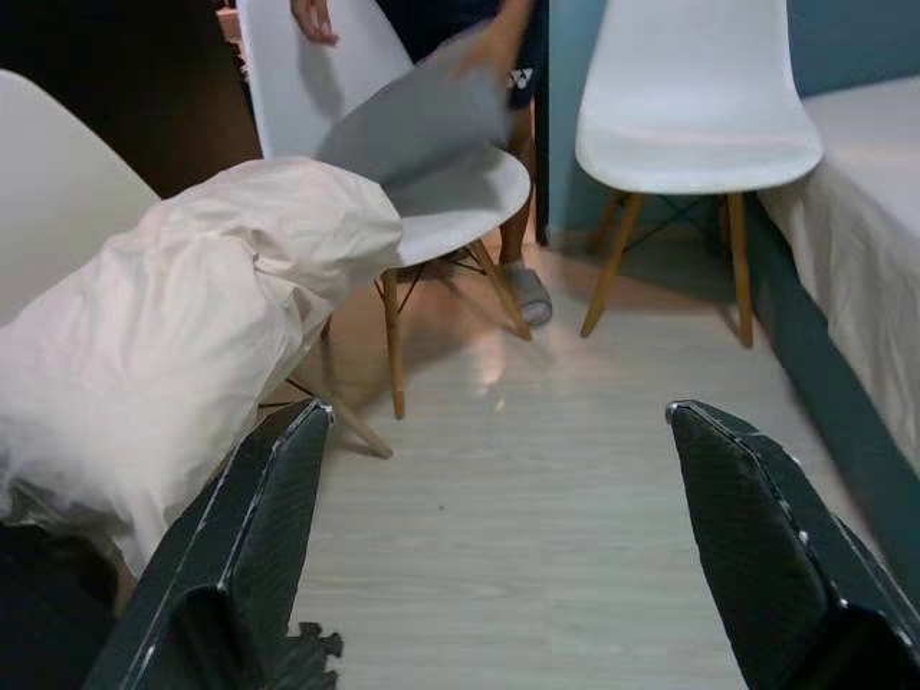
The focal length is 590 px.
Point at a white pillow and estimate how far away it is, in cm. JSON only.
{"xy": [138, 367], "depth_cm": 59.5}
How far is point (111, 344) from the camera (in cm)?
60.4
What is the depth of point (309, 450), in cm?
9.8
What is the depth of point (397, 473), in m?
1.062
